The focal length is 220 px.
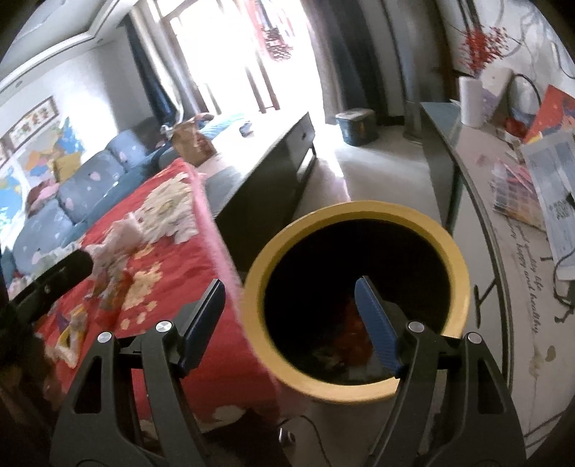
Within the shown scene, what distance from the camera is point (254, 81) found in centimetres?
206.2

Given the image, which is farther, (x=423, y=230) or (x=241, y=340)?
(x=423, y=230)

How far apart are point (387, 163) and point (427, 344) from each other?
1489mm

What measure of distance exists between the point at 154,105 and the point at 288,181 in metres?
2.38

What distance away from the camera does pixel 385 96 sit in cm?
153.7

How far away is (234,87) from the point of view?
2227 mm

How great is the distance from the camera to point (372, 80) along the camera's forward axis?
4.778 ft

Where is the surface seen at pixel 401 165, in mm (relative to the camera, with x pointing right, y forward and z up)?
(744, 1265, 415)

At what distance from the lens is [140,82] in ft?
7.20

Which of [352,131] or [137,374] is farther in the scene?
[352,131]

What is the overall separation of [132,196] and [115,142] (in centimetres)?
256.6

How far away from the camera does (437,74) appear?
1.01 metres

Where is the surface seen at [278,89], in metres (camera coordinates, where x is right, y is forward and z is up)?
(-0.104, 2.220, 1.629)

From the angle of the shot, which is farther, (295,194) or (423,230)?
(295,194)

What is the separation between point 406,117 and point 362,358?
174.8cm

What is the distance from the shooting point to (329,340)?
1.230 ft

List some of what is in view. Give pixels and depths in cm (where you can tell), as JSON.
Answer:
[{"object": "blue sofa", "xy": [72, 200]}, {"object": "yellow-rimmed black bin", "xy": [460, 266], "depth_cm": 18.9}, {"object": "dark low cabinet", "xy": [266, 172], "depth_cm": 88.9}, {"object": "glass desk", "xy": [519, 263]}, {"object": "red flowered cloth", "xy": [172, 247], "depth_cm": 28.8}]

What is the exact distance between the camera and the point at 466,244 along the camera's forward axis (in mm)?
443
